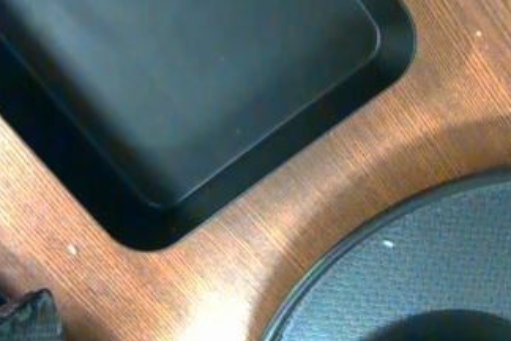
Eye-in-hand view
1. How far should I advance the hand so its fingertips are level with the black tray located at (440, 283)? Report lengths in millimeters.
Something like 181 mm.
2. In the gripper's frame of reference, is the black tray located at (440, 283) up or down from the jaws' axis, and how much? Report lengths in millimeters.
Shift 157 mm down.
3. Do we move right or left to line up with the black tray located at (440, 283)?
From what I can see, right.
